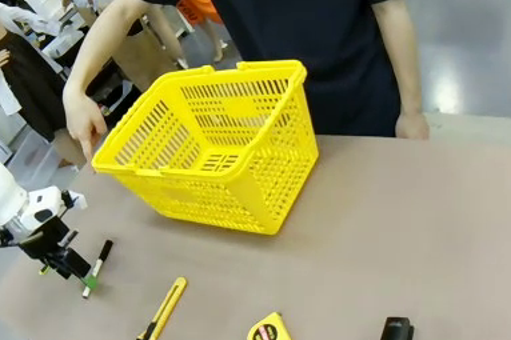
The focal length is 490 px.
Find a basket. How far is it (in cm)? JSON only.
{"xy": [214, 147], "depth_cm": 100.4}
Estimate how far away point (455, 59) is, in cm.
227.2
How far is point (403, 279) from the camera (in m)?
0.641
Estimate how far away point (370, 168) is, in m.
0.795
